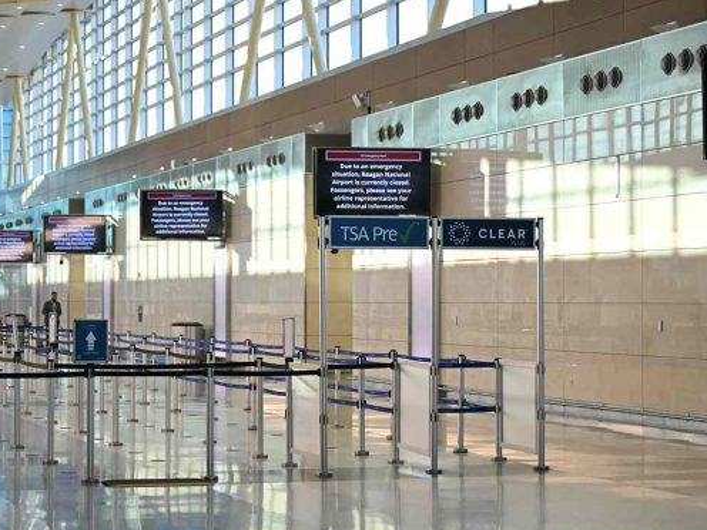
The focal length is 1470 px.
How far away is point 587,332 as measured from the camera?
65.8 feet

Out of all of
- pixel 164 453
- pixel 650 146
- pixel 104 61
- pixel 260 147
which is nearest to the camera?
pixel 164 453

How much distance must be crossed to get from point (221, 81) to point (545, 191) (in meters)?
22.8

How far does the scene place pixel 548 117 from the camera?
21174 millimetres

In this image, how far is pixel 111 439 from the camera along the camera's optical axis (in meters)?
17.3

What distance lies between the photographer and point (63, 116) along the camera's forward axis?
6157 centimetres

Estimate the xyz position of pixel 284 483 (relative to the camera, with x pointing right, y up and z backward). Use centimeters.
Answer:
(-61, -194, -1299)

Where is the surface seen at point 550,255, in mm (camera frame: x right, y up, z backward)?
(2843, 133, -21088)

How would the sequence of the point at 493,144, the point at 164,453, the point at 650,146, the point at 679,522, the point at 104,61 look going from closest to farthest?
the point at 679,522 → the point at 164,453 → the point at 650,146 → the point at 493,144 → the point at 104,61

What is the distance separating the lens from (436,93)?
24.9 meters

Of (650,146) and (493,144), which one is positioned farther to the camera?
(493,144)

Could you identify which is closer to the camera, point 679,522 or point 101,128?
point 679,522

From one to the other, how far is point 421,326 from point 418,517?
1494 centimetres

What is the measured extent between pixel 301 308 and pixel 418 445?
717 inches

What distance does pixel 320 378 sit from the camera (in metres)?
14.4

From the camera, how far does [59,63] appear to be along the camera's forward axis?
63.4 m

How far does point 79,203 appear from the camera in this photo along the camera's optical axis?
5504cm

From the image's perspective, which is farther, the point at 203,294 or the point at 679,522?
the point at 203,294

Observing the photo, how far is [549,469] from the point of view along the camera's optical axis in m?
14.0

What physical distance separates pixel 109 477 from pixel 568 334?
891 centimetres

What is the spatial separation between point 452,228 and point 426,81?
11.1m

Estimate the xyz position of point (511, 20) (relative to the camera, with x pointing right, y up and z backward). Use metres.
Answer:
(2.37, 3.68, -22.06)

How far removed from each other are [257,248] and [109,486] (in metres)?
22.9
